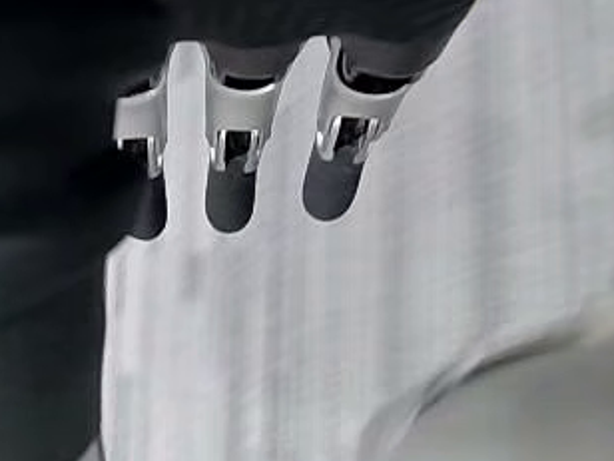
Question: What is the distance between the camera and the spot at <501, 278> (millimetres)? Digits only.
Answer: 568

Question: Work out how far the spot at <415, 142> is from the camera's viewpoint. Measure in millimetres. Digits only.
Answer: 619

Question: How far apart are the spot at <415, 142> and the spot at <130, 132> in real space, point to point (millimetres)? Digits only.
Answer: 505

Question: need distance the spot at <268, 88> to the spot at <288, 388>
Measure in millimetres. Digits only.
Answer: 542

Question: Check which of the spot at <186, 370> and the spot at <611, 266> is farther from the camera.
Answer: spot at <186, 370>

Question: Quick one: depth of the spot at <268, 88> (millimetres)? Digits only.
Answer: 141

